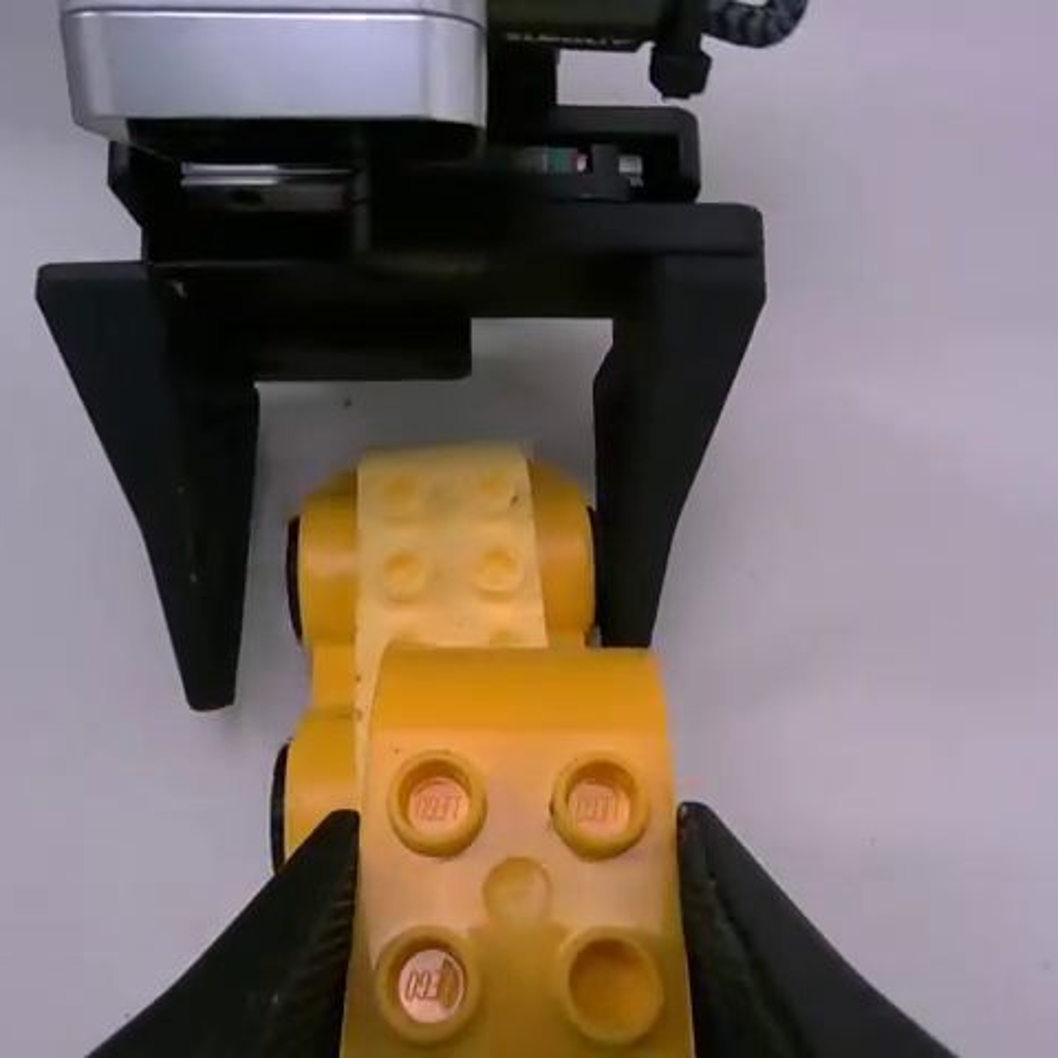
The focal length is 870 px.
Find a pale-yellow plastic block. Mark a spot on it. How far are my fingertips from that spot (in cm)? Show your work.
Where the fingertips would meet: pixel (515, 856), depth ≈ 9.5 cm
Pale-yellow plastic block: pixel (519, 931), depth ≈ 7.9 cm
Forward = object depth - fingertip depth = 7.9 - 9.5 = -1.6 cm
Right of the fingertips ≈ 0.0 cm
Down from the fingertips ≈ 0.1 cm
Distance = √(forward² + right² + down²) = √((-1.6)² + 0.0² + 0.1²) = 1.6 cm
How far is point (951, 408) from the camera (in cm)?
22.6
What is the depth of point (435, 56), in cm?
8.7
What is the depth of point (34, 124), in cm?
27.8
